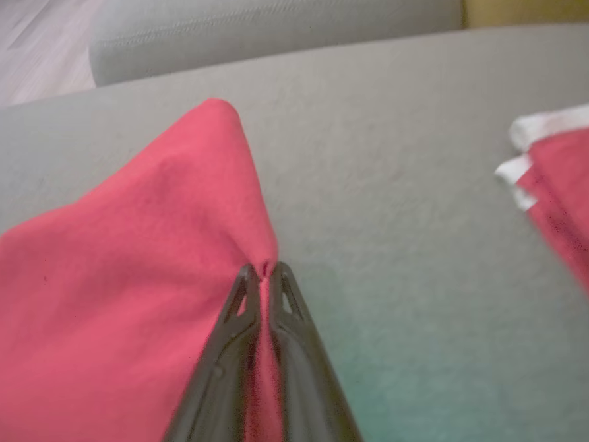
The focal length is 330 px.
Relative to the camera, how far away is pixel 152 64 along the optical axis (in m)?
0.471

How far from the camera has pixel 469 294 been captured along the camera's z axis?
0.490 ft

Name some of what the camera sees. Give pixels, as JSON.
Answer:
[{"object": "folded red garment", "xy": [101, 281]}]

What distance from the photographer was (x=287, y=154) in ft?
0.683

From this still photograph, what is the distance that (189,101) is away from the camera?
0.263 meters

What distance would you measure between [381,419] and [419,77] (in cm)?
22.4

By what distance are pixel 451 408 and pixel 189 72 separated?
0.315 meters

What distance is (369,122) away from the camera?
0.219 meters

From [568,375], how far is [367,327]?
78 mm

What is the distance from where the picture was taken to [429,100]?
228mm

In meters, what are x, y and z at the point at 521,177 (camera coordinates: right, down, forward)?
(0.113, -0.021, 0.174)

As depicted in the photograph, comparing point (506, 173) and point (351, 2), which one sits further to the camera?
point (351, 2)

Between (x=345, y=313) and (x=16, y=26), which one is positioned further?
(x=16, y=26)

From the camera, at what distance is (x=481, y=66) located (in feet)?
0.822

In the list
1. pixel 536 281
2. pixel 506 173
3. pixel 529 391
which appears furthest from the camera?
pixel 506 173

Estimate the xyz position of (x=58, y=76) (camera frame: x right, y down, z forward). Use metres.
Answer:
(-0.876, -0.543, 1.146)

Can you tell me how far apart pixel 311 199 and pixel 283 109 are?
87 millimetres

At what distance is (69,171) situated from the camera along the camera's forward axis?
225 mm
